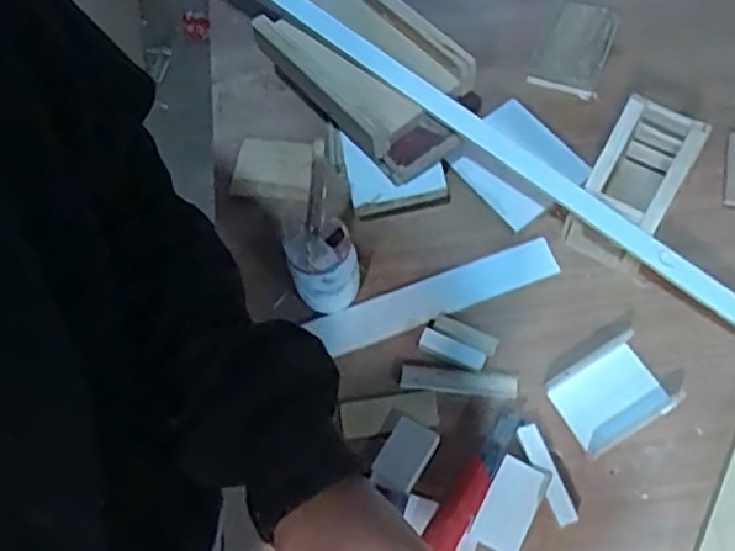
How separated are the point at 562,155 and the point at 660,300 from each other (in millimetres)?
183

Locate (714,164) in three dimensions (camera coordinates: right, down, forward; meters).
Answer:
(0.374, -0.120, 0.792)

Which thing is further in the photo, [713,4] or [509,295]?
[713,4]

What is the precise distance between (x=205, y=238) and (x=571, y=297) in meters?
0.423

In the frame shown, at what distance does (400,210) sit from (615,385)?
27.5 centimetres

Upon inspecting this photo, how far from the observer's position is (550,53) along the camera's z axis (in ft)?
2.816

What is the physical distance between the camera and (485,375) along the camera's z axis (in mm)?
698

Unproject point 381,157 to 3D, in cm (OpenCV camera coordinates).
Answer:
(1.4, -11.8, 73.8)

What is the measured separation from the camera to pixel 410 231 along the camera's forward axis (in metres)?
0.790

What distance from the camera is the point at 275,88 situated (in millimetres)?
906

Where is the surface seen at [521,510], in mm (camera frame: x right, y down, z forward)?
(132, 202, 635)

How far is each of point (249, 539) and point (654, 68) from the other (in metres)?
0.681

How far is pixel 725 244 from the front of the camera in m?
0.745

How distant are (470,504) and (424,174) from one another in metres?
0.331

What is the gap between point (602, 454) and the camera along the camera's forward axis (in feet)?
2.173

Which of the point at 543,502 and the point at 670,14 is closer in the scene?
the point at 543,502

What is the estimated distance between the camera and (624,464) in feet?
2.162

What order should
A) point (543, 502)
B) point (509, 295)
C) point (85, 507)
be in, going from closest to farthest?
point (85, 507)
point (543, 502)
point (509, 295)

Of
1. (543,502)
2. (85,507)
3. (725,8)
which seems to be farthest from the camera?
(725,8)

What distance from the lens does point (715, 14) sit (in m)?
0.874

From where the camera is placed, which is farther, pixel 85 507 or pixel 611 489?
pixel 611 489

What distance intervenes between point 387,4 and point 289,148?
0.191m

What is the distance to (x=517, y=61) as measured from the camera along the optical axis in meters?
0.868
